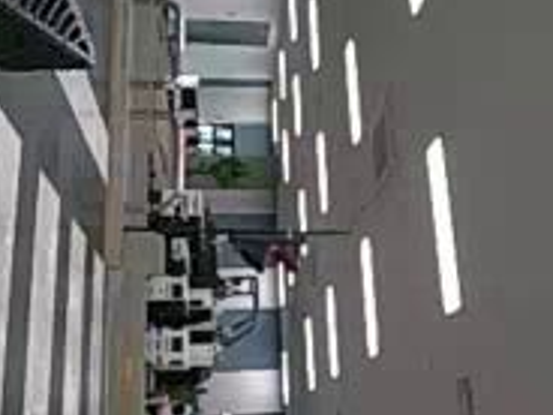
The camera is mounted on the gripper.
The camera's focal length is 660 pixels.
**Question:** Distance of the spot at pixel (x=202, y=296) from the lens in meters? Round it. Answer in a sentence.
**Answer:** The depth is 10.3 meters.

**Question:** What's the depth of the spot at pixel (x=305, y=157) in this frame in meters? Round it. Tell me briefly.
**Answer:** Roughly 11.2 meters from the viewpoint.

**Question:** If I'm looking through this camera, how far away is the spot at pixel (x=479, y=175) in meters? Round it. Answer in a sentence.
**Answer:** It's roughly 4.0 meters from the lens.

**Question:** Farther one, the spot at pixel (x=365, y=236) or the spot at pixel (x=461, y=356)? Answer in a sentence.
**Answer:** It's the spot at pixel (x=365, y=236).

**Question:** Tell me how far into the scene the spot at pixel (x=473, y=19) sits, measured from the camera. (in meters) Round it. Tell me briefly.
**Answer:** About 4.2 meters from the camera.

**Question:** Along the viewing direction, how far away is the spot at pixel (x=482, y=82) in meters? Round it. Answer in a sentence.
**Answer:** I'd say 4.0 meters.

